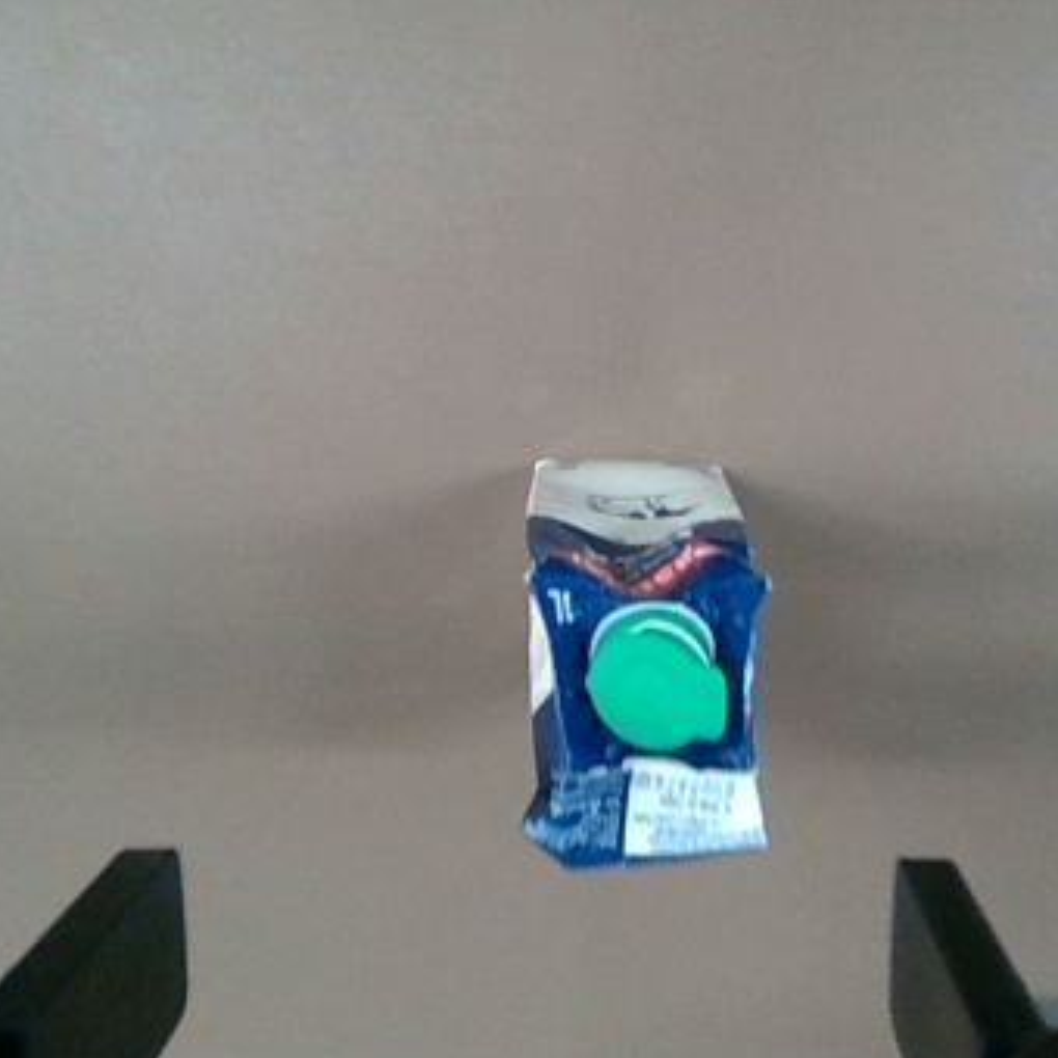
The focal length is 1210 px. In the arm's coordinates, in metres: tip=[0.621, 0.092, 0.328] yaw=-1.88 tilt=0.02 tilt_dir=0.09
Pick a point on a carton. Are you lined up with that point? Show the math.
Carton: at (642, 695)
Spot straight below the gripper: (585, 634)
Error right in the image: about 0.013 m
Error up in the image: about -0.013 m
Image right, in the arm's axes = (cos(yaw), sin(yaw)) = (cos(-1.88), sin(-1.88)) = (-0.304, -0.953)
Image up, in the arm's axes = (-sin(yaw), cos(yaw)) = (0.953, -0.304)
Move = error right * image right + error up * image up = 0.013 * (-0.304, -0.953) + (-0.013) * (0.953, -0.304) = (-0.016, -0.008) m
New position = tip + move = (0.621, 0.092) + (-0.016, -0.008) = (0.605, 0.084) m
Length of the move = sqrt((-0.016)^2 + (-0.008)^2) = 0.018 m
Lined up (within 0.02 m)? 0.018 < 0.02, so yes
